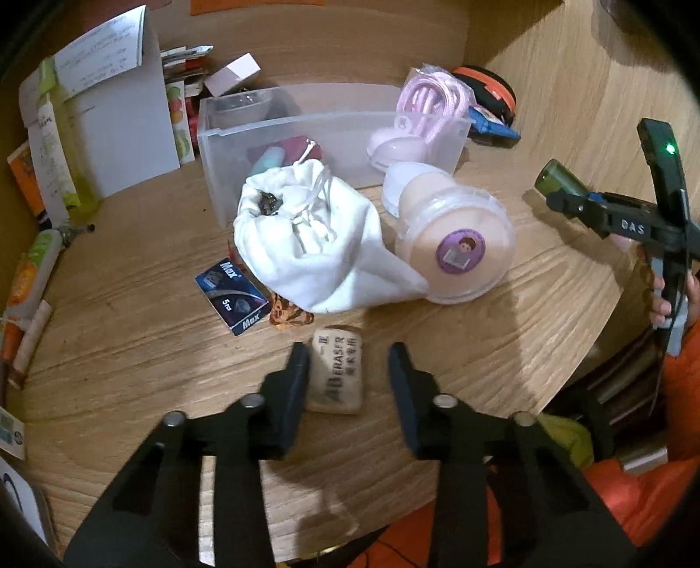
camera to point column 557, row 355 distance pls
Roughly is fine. 0.13 m
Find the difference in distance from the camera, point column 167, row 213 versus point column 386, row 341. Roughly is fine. 0.06 m
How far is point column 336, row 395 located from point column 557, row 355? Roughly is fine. 0.15 m
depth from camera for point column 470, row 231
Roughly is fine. 0.12 m
